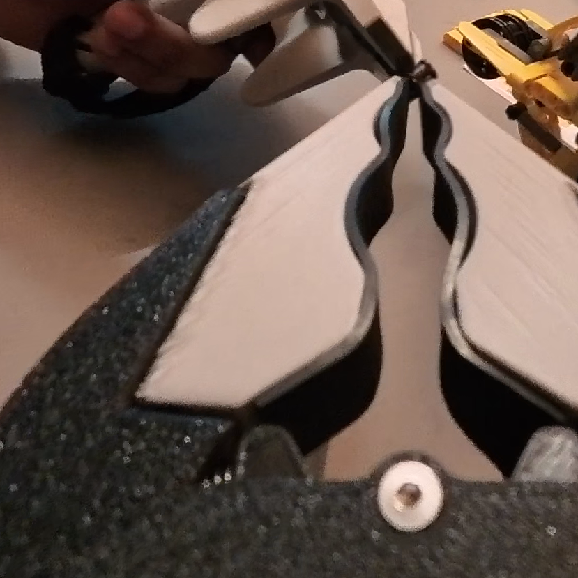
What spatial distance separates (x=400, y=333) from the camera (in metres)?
0.222

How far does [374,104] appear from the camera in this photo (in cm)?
11.4

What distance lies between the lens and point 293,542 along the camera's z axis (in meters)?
0.057

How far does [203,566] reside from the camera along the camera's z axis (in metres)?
0.058

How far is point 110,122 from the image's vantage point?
0.854 feet
